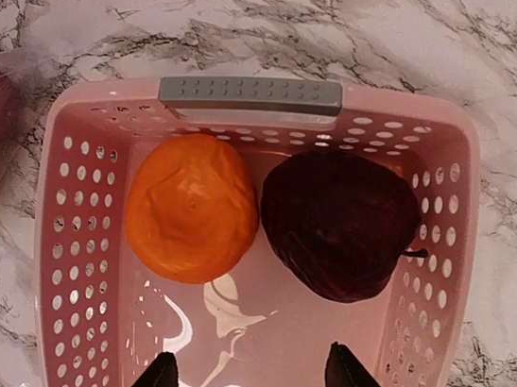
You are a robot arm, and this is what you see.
In the photo, the grey handle appears, relative to the dark purple fruit at pixel (341, 216), more to the left.
To line up with the gripper, the orange fruit at pixel (192, 211) should be shifted sideways, as seen in the image, to the right.
Sliding the dark purple fruit at pixel (341, 216) over to the grey handle would move it in the image in this vertical direction: up.
